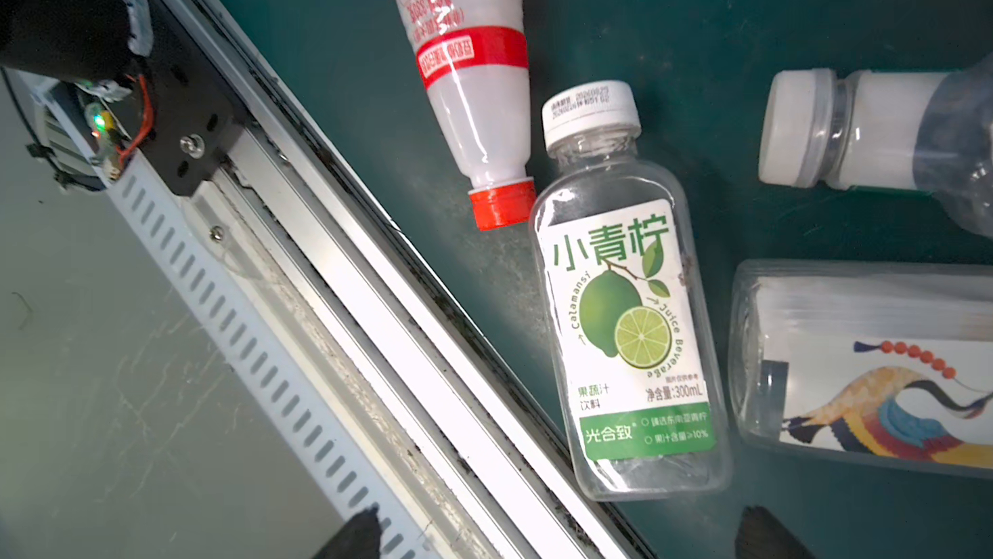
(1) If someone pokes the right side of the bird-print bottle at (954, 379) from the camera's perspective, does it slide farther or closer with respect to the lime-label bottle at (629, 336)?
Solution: closer
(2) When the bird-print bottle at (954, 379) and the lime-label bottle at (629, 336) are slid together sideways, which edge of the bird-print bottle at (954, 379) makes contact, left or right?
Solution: left
